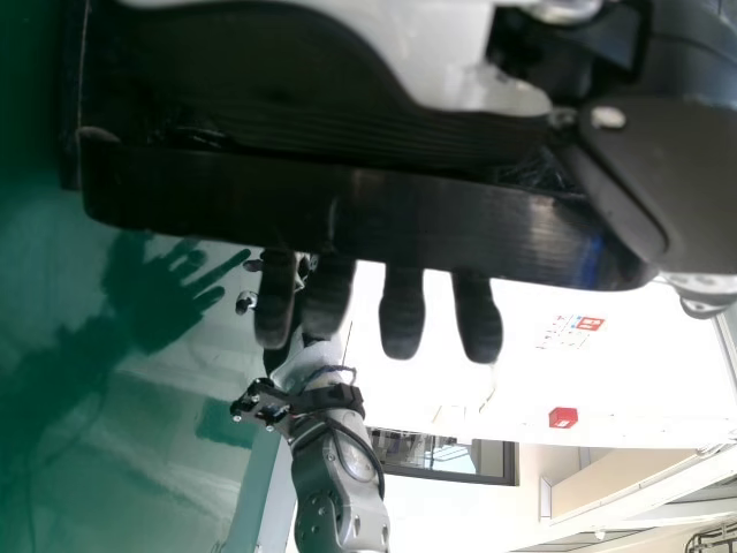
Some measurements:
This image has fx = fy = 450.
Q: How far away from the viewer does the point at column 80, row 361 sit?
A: The camera is 18.3 centimeters from the point at column 80, row 361.
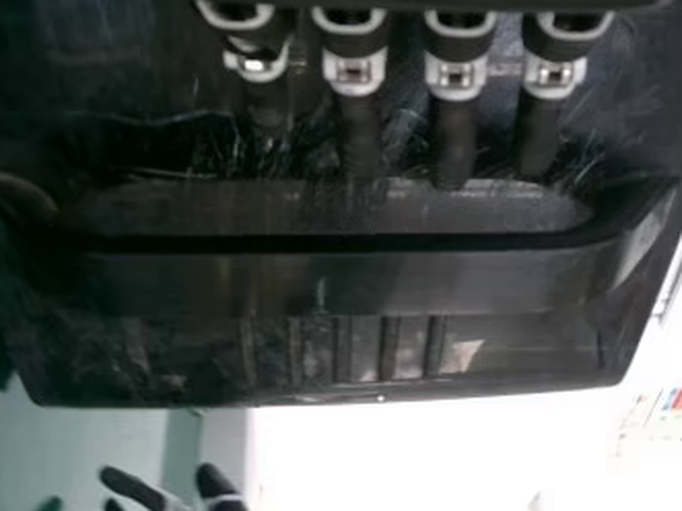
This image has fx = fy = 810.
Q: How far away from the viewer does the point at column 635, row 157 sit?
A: The camera is 22.1 centimeters from the point at column 635, row 157.
